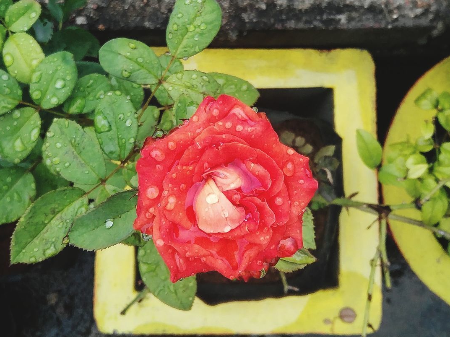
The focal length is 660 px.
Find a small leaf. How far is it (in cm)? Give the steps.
Location: (46, 224)
Opposite edges: (13, 263), (79, 188)
Size in the image = √((79 − 13)² + (263 − 188)²) = 100 px
Physical size ≈ 5.9 cm
Distance from the camera = focal length × physical size / size in the image = 660 × 5.9 / 100 = 38.9 cm
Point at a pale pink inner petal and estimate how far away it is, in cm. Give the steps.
Location: (215, 210)
Opposite edges: (199, 191), (232, 229)
Size in the image = √((232 − 199)² + (229 − 191)²) = 50 px
Physical size ≈ 2.4 cm
Distance from the camera = focal length × physical size / size in the image = 660 × 2.4 / 50 = 31.7 cm
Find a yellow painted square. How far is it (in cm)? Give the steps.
Location: (352, 224)
Opposite edges: (199, 333), (369, 55)
Size in the image = √((369 − 199)² + (333 − 55)²) = 326 px
Physical size ≈ 31.2 cm
Distance from the camera = focal length × physical size / size in the image = 660 × 31.2 / 326 = 63.2 cm
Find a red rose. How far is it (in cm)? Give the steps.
Location: (222, 193)
Opposite edges: (222, 95), (222, 273)
Size in the image = 273 − 95 = 178 px
Physical size ≈ 8.8 cm
Distance from the camera = focal length × physical size / size in the image = 660 × 8.8 / 178 = 32.6 cm
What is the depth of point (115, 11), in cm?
56.3
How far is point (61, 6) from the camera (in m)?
0.464
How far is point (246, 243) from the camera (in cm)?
32.6
